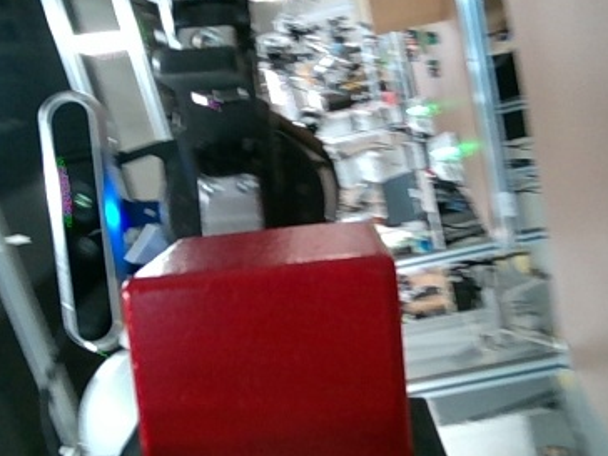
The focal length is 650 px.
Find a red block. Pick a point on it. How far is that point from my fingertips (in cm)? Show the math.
Where the fingertips would meet: pixel (295, 428), depth ≈ 16.4 cm
Red block: pixel (269, 358), depth ≈ 12.1 cm
Ahead = object depth - fingertip depth = 12.1 - 16.4 = -4.3 cm
Right of the fingertips ≈ -0.2 cm
Down from the fingertips ≈ -2.9 cm
Distance = √(ahead² + right² + down²) = √((-4.3)² + (-0.2)² + (-2.9)²) = 5.2 cm
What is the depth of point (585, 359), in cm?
123.8
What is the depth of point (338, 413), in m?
0.12
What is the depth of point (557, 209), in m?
1.22
